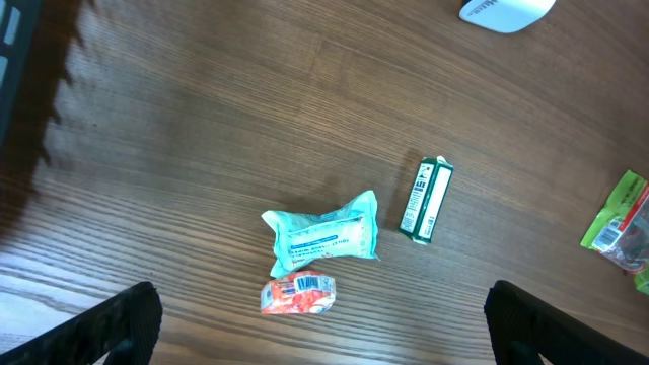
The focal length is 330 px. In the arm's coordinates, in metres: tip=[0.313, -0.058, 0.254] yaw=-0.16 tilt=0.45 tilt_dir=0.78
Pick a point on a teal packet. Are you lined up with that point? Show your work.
Teal packet: pixel (337, 233)
Going straight down, the gripper lands at: (256, 190)
Gap right in the picture ~ 0.076 m
Gap up in the picture ~ -0.040 m
Picture right, in the arm's axes = (cos(yaw), sin(yaw)) = (cos(-0.16), sin(-0.16)) = (0.987, -0.159)
Picture up, in the arm's axes = (-sin(yaw), cos(yaw)) = (0.159, 0.987)
Move = gap right * picture right + gap up * picture up = 0.076 * (0.987, -0.159) + (-0.040) * (0.159, 0.987) = (0.069, -0.052) m
Target = tip + move = (0.313, -0.058) + (0.069, -0.052) = (0.382, -0.110) m
Distance to move = sqrt(0.069**2 + (-0.052)**2) = 0.086 m
Lined up (within 0.02 m)? 0.086 >= 0.02, so no
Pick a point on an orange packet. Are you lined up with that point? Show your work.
Orange packet: pixel (300, 293)
Going straight down, the gripper lands at: (256, 190)
Gap right in the picture ~ 0.038 m
Gap up in the picture ~ -0.099 m
Picture right, in the arm's axes = (cos(yaw), sin(yaw)) = (cos(-0.16), sin(-0.16)) = (0.987, -0.159)
Picture up, in the arm's axes = (-sin(yaw), cos(yaw)) = (0.159, 0.987)
Move = gap right * picture right + gap up * picture up = 0.038 * (0.987, -0.159) + (-0.099) * (0.159, 0.987) = (0.022, -0.104) m
Target = tip + move = (0.313, -0.058) + (0.022, -0.104) = (0.335, -0.162) m
Distance to move = sqrt(0.022**2 + (-0.104)**2) = 0.106 m
Lined up (within 0.02 m)? 0.106 >= 0.02, so no
